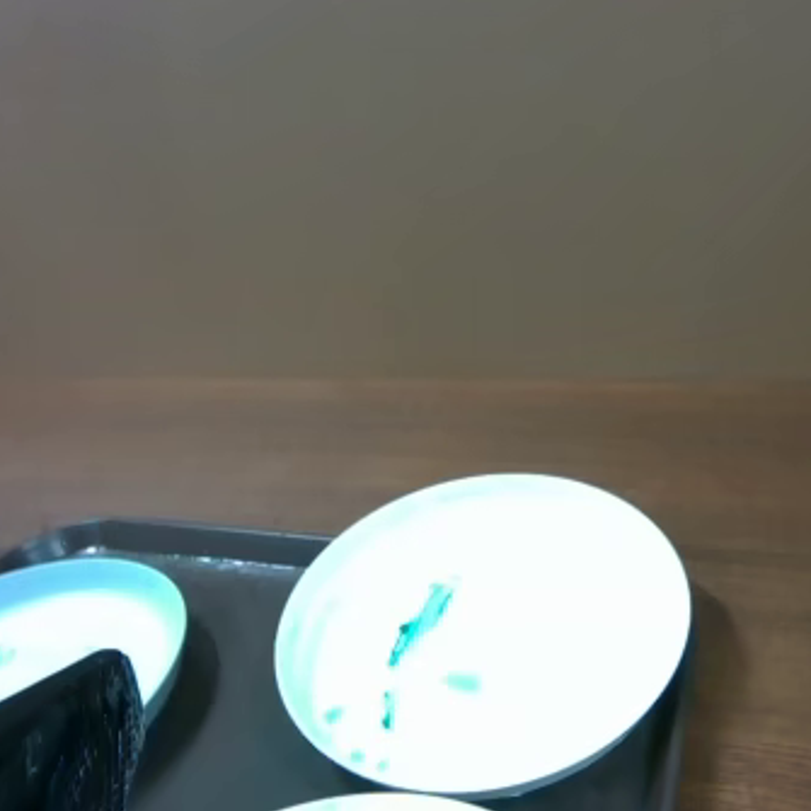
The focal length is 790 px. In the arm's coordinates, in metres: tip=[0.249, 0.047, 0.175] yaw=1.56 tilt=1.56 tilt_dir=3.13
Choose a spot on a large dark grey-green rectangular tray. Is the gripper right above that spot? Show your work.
Large dark grey-green rectangular tray: pixel (231, 766)
Going straight down, the gripper lands: below the image
Error right in the image ≈ -0.139 m
Error up in the image ≈ 0.156 m
Image right, in the arm's axes = (cos(yaw), sin(yaw)) = (cos(1.56), sin(1.56)) = (0.011, 1.000)
Image up, in the arm's axes = (-sin(yaw), cos(yaw)) = (-1.000, 0.011)
Move = error right * image right + error up * image up = -0.139 * (0.011, 1.000) + 0.156 * (-1.000, 0.011) = (-0.158, -0.137) m
Goal = tip + move = (0.249, 0.047) + (-0.158, -0.137) = (0.091, -0.090) m
Distance to move = sqrt((-0.158)^2 + (-0.137)^2) = 0.209 m
Lined up (within 0.02 m)? 0.209 >= 0.02, so no
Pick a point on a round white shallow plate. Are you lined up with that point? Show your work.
Round white shallow plate: pixel (485, 625)
Going straight down, the gripper lands: below the image
Error right in the image ≈ -0.034 m
Error up in the image ≈ 0.216 m
Image right, in the arm's axes = (cos(yaw), sin(yaw)) = (cos(1.56), sin(1.56)) = (0.011, 1.000)
Image up, in the arm's axes = (-sin(yaw), cos(yaw)) = (-1.000, 0.011)
Move = error right * image right + error up * image up = -0.034 * (0.011, 1.000) + 0.216 * (-1.000, 0.011) = (-0.216, -0.032) m
Goal = tip + move = (0.249, 0.047) + (-0.216, -0.032) = (0.033, 0.015) m
Distance to move = sqrt((-0.216)^2 + (-0.032)^2) = 0.218 m
Lined up (within 0.02 m)? 0.218 >= 0.02, so no
